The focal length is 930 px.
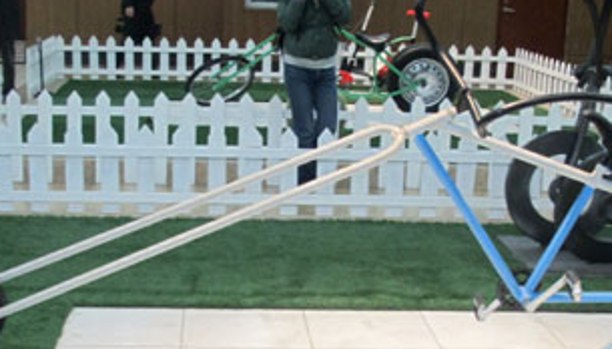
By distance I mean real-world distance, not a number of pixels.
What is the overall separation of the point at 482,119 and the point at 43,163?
3354mm

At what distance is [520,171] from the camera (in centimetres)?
427

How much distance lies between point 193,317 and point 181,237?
1132 mm

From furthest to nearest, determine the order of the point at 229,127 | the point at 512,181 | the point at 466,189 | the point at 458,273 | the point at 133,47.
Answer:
the point at 133,47, the point at 229,127, the point at 466,189, the point at 458,273, the point at 512,181

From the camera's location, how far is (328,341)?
4.18m

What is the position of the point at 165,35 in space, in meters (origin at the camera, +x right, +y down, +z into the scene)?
(-2.21, -2.19, 14.61)

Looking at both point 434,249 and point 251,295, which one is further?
point 434,249

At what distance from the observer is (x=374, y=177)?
22.2ft

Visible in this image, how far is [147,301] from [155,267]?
19.4 inches

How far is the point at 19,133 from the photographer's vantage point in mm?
5991

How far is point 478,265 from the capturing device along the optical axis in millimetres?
5238

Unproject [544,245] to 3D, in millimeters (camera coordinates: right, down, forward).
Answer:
(1079, 323, 4227)

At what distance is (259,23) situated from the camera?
1375cm

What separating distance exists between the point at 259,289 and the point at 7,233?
1711mm

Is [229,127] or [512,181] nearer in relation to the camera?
[512,181]

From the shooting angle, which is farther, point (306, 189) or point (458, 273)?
point (458, 273)

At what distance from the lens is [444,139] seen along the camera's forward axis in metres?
6.29

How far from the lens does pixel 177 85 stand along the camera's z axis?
1169 cm

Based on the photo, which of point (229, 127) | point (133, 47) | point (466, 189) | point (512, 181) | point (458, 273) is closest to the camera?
point (512, 181)

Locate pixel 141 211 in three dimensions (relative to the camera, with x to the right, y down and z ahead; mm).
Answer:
(-1071, 242, 6023)

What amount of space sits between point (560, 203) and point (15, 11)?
23.4 ft

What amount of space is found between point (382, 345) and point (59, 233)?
2.30m

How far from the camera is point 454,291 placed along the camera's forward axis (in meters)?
4.84
